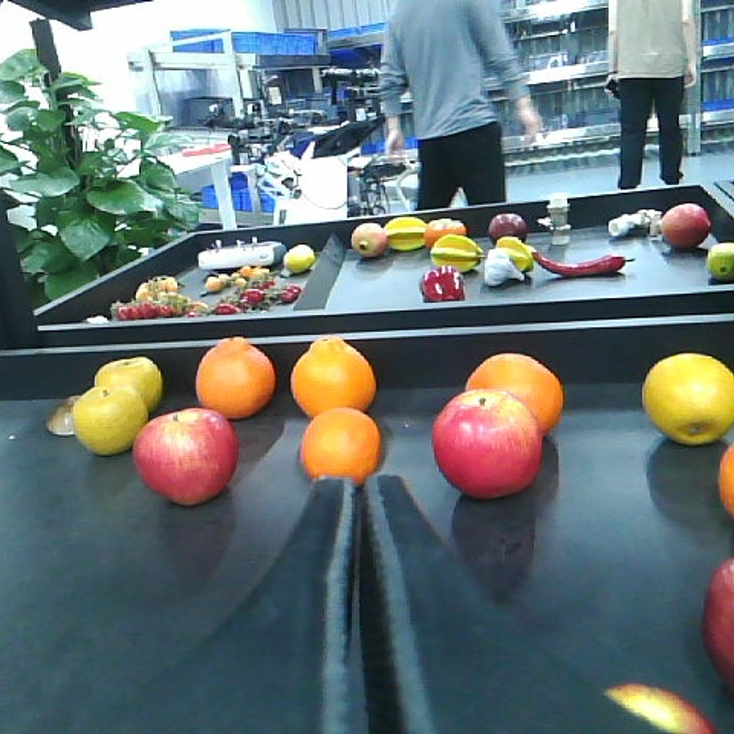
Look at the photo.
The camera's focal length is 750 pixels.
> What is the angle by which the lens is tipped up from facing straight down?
approx. 69 deg
